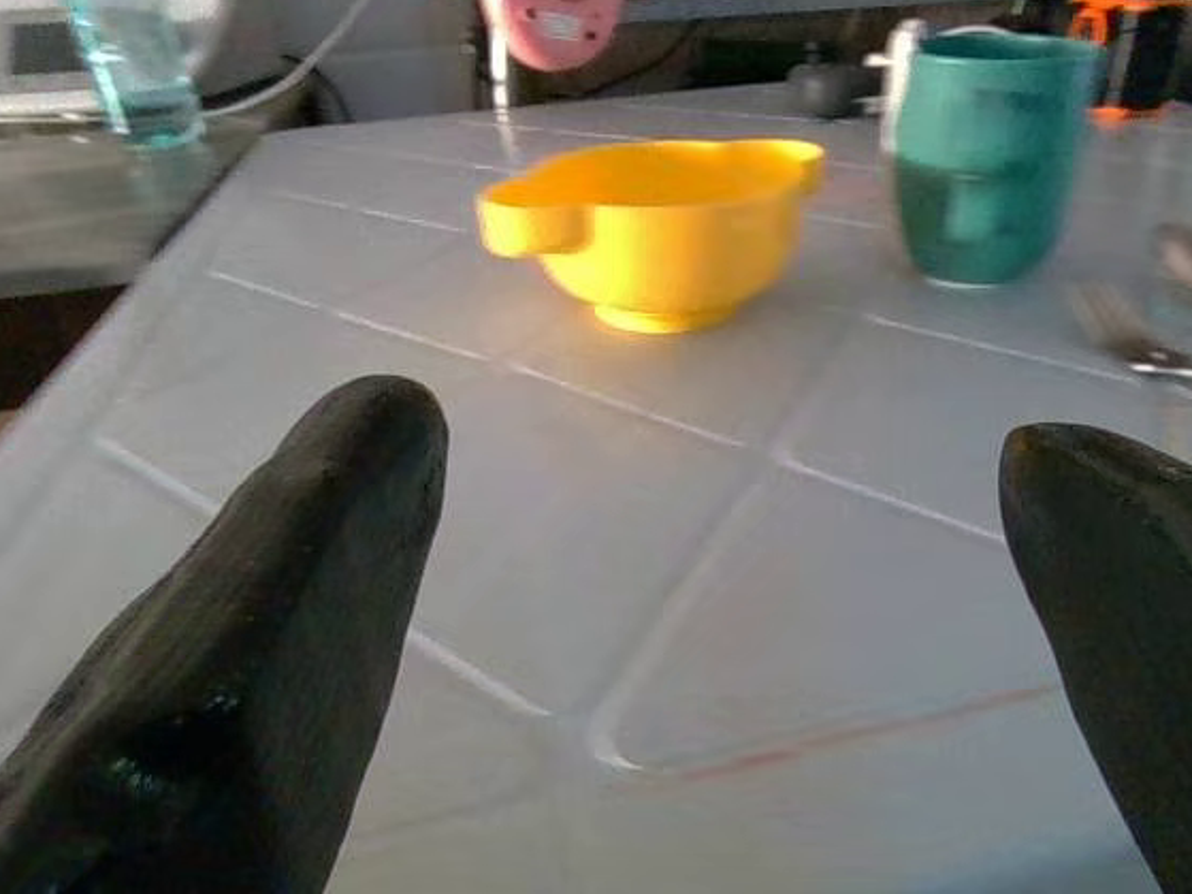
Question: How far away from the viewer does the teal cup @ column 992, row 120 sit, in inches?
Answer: 12.5

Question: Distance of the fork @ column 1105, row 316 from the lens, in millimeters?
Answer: 331

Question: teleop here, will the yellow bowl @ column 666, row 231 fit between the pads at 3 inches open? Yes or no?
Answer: no

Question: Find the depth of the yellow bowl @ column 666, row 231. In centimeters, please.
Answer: 29.0

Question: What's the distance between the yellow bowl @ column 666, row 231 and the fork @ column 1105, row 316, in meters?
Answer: 0.175

